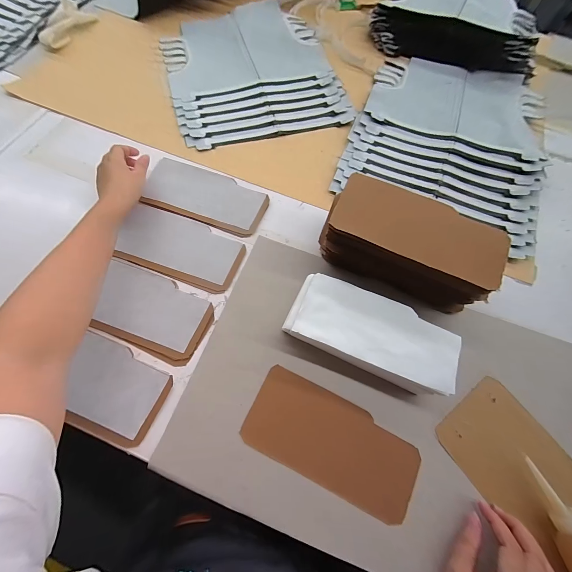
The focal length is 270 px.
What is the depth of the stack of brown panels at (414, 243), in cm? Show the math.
Edge pixels: (328, 211), (501, 284)
Actual size ≈ 27.8 cm
Apparent size = sqrt((501 - 328)^2 + (284 - 211)^2) = 188 px
Depth = focal length * actual size / apparent size = 270 * 27.8 / 188 = 39.9 cm
